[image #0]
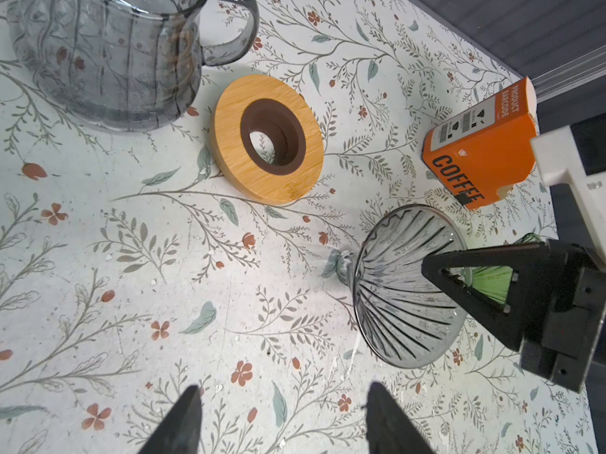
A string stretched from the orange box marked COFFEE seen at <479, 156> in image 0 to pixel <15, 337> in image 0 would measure 44.0 centimeters.
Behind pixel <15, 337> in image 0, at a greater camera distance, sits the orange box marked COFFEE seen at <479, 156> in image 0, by 21.5 centimeters.
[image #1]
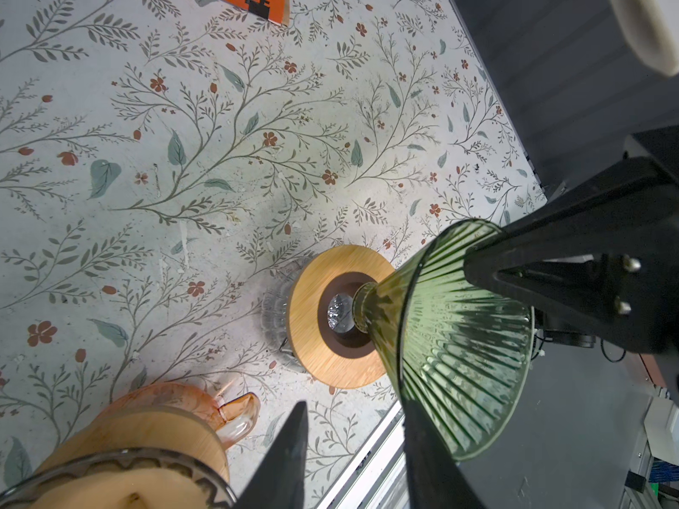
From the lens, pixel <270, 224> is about 30.6 centimeters away.
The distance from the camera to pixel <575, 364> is 49.8 centimeters.
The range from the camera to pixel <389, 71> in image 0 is 40.1 centimeters.
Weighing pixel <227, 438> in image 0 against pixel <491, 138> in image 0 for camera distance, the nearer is pixel <227, 438> in image 0.
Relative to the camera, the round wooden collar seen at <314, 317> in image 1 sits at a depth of 20.3 centimeters.
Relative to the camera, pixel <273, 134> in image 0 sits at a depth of 27.3 centimeters.
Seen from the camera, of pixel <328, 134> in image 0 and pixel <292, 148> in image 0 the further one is pixel <328, 134> in image 0.
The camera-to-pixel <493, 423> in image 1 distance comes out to 13.6 centimeters.
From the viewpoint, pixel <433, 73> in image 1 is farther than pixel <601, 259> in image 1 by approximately 30.7 centimeters.
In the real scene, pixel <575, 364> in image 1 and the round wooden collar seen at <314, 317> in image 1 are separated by 55.7 centimeters, point to point.
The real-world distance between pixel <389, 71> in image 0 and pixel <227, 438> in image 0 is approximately 40.4 centimeters.
